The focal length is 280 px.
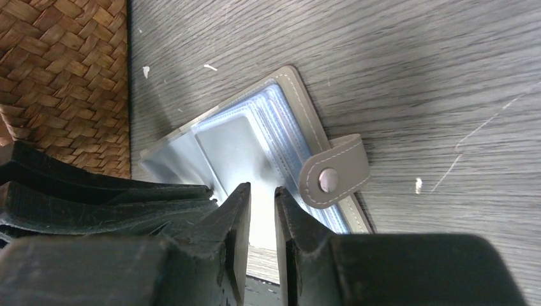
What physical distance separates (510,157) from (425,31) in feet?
0.179

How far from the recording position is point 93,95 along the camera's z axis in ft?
0.620

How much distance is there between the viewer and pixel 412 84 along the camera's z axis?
0.104 m

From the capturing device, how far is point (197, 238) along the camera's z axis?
2.95 inches

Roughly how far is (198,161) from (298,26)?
11.4 centimetres

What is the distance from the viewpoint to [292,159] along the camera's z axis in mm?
143

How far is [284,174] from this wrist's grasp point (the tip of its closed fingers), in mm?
15

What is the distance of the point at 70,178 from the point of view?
0.157 meters

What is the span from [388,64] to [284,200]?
0.067 meters

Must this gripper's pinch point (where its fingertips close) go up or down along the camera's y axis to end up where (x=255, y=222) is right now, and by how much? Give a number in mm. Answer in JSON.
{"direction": "down", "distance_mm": 28}

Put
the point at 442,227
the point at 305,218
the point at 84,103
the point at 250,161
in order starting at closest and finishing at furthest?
the point at 305,218 → the point at 442,227 → the point at 250,161 → the point at 84,103

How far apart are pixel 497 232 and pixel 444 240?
0.108 metres

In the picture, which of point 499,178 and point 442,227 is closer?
point 499,178

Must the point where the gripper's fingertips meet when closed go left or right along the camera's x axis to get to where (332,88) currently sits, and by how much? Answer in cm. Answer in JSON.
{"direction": "right", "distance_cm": 3.2}

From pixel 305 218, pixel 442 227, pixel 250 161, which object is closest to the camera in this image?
pixel 305 218

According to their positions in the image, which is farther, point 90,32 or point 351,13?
point 90,32

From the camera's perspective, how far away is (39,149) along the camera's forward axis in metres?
0.181

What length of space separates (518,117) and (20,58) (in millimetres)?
225

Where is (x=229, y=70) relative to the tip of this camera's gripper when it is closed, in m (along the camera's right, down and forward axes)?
(-0.018, -0.065, 0.002)

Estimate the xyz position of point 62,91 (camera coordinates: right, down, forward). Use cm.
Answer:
(-12.8, -4.1, 17.0)

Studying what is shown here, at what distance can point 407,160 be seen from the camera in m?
0.119

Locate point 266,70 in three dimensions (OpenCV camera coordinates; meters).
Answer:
(0.000, -0.043, 0.139)

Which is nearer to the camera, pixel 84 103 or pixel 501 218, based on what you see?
pixel 501 218

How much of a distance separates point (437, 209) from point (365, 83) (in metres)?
0.065

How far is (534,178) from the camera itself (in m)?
0.096

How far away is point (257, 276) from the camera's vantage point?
0.245 m

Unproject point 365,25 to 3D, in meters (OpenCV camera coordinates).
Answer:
(0.037, -0.050, 0.104)
